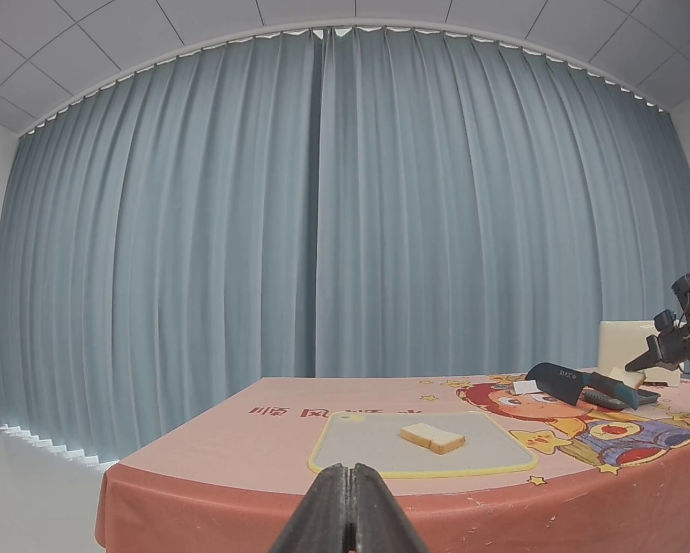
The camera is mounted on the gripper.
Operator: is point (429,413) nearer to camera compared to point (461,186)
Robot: yes
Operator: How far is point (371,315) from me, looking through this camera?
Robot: 1.27m
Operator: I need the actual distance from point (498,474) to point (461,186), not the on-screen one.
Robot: 1.41m
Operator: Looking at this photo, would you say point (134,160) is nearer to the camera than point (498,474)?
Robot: no
